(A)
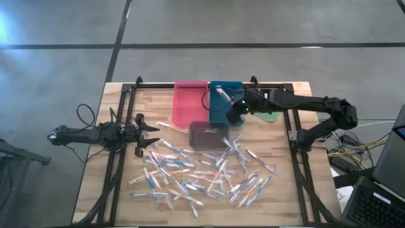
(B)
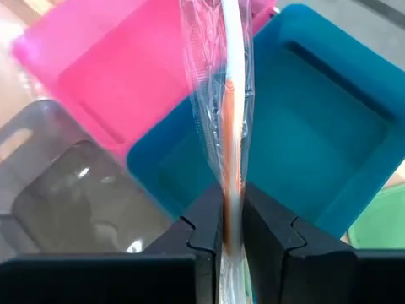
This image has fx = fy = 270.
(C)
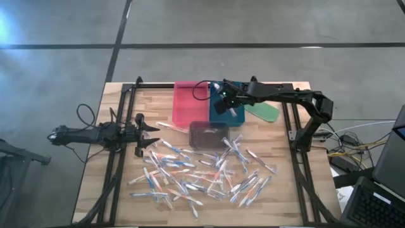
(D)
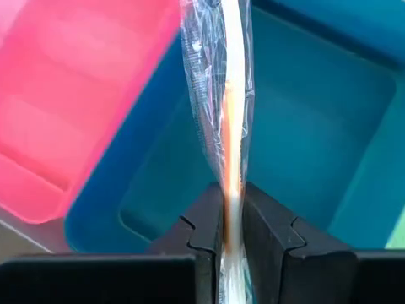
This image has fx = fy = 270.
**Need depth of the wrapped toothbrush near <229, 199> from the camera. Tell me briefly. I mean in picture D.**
9.6 cm or so.

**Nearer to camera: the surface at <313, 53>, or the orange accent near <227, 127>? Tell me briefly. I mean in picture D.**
The orange accent near <227, 127>, by the look of it.

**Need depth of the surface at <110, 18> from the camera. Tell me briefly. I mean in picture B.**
Estimated at 36.9 cm.

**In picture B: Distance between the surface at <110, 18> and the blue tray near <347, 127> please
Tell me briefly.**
Somewhere around 33.2 cm.

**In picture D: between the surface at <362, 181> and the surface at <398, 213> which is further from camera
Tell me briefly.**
the surface at <362, 181>

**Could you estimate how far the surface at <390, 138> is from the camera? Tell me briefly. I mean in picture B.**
29.0 cm.

